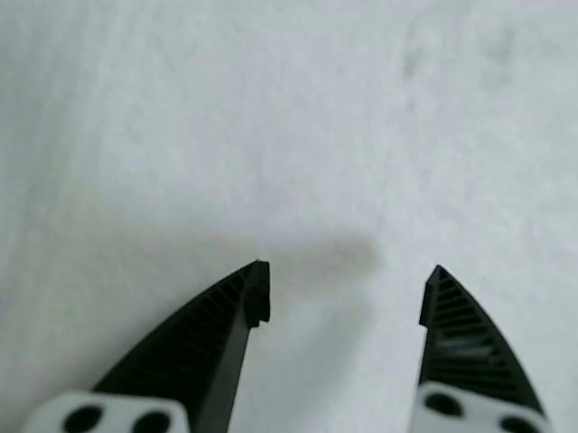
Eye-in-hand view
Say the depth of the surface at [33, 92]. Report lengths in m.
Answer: 0.145 m
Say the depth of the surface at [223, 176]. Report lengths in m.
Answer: 0.145 m
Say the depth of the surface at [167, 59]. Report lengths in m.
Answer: 0.148 m
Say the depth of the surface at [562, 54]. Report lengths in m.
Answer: 0.154 m
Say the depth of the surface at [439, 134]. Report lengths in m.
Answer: 0.149 m
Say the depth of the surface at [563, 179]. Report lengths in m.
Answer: 0.149 m
